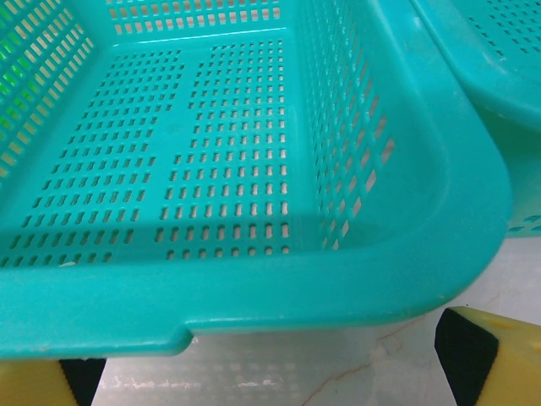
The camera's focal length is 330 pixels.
Input: Operator question: how far should I jog the arm left/right and up/down to center on the teal basket @ (254, 309)?
Output: To face the teal basket @ (254, 309) head-on, the hand should translate 0.4 centimetres left and 3.2 centimetres up.
